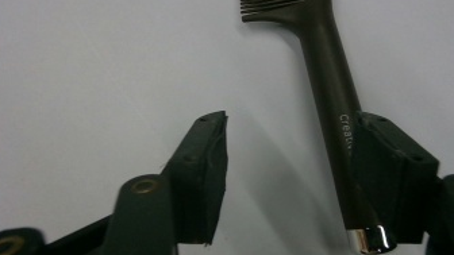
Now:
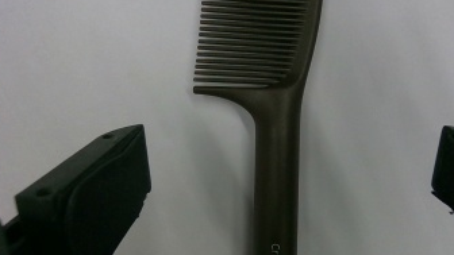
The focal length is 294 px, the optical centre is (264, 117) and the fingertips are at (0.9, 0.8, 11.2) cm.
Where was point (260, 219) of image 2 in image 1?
[320, 102]
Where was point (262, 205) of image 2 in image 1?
[323, 91]
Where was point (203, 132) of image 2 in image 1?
[255, 58]
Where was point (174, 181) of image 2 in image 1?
[239, 100]
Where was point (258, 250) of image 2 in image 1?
[328, 128]
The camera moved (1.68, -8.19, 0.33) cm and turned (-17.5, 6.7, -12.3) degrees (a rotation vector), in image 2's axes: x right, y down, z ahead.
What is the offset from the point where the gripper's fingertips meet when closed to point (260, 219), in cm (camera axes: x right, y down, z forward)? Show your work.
Match in image 1: (320, 102)
Lens distortion: small
Without the rotation = (320, 102) rotated by (17.5, -6.7, 12.3) degrees = (299, 19)
Disparity in y = 19 - 219 = -200 px
Pixels from centre = 19 - 117 = -98 px
Depth = (focal length * move down - pixels from centre * move ahead) / disparity = (294 * (-8.19) - (-98) * 0.33) / (-200) = (-2407.86 - (-32.34)) / (-200) = -2375.52 / (-200) = 11.9 cm
Right of the camera = (x - centre x) * depth / focal length = (260 - 264) * 11.9 / 294 = -0.2 cm
Down from the camera = (y - centre y) * depth / focal length = (219 - 117) * 11.9 / 294 = 4.1 cm
Offset = (right, down, depth) - fingertips = (-0.2, 4.1, 11.9) - (0.9, 0.8, 11.2) = (-1.1, 3.3, 0.7) cm
Would the fingertips close on that exact spot? no
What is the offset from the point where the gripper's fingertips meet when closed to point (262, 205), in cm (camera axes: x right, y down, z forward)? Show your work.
Match in image 1: (323, 91)
Lens distortion: small
Without the rotation = (323, 91) rotated by (17.5, -6.7, 12.3) degrees = (305, 8)
Disparity in y = 8 - 205 = -197 px
Pixels from centre = 8 - 117 = -109 px
Depth = (focal length * move down - pixels from centre * move ahead) / disparity = (294 * (-8.19) - (-109) * 0.33) / (-197) = (-2407.86 - (-35.97)) / (-197) = -2371.89 / (-197) = 12.0 cm
Right of the camera = (x - centre x) * depth / focal length = (262 - 264) * 12.0 / 294 = -0.1 cm
Down from the camera = (y - centre y) * depth / focal length = (205 - 117) * 12.0 / 294 = 3.6 cm
Offset = (right, down, depth) - fingertips = (-0.1, 3.6, 12.0) - (0.9, 0.8, 11.2) = (-1.0, 2.8, 0.8) cm
Would the fingertips close on that exact spot? no
